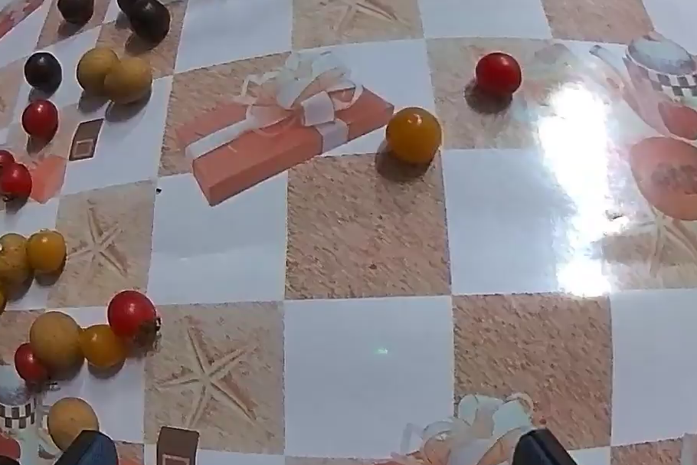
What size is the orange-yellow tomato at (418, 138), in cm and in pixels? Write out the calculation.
Actual span ≈ 2.2 cm
Opposite edges: (390, 120), (437, 151)
Span in the image = √((437 - 390)² + (151 - 120)²) = 56 px
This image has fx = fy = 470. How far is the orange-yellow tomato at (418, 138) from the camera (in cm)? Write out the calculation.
Depth = focal length · actual span / span in the image = 470 · 2.2 / 56 = 18.5 cm
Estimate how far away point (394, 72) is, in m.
0.200
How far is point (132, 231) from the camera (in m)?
0.215
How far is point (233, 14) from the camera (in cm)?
22.7
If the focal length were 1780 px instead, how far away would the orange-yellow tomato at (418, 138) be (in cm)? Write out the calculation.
Depth = focal length · actual span / span in the image = 1780 · 2.2 / 56 = 69.9 cm
